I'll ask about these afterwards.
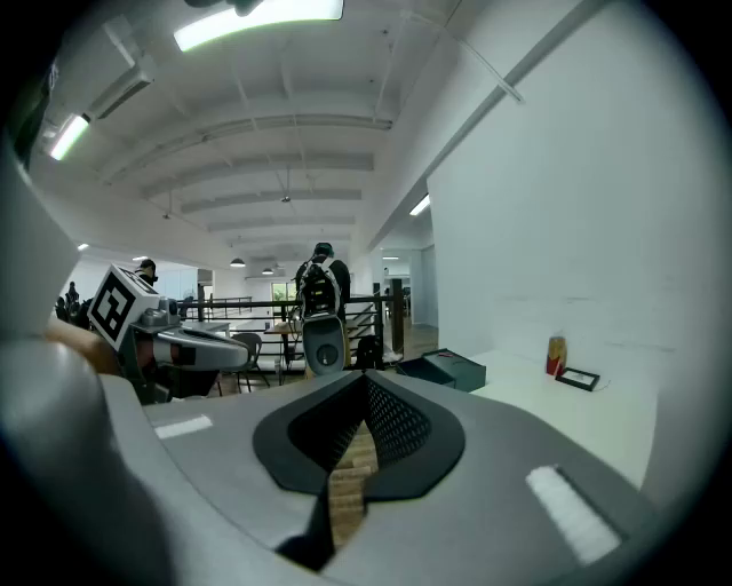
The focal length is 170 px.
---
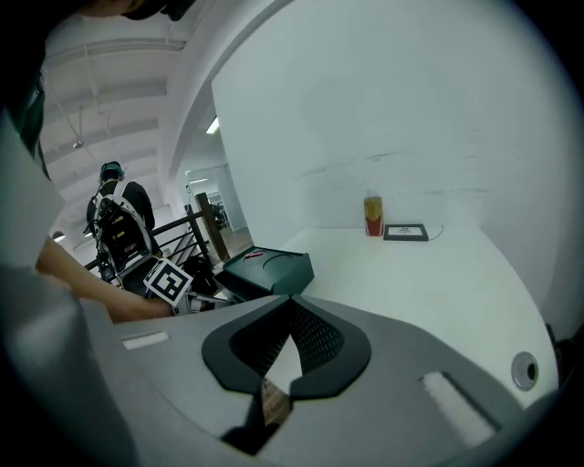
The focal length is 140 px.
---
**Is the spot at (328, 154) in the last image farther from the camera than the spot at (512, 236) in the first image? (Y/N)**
N

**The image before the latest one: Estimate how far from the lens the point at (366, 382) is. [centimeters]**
10 cm

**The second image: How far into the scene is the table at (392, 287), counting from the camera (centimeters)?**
26 cm

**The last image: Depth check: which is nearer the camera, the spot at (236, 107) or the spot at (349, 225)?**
the spot at (349, 225)

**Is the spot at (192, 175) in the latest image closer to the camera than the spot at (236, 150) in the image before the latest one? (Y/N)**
N

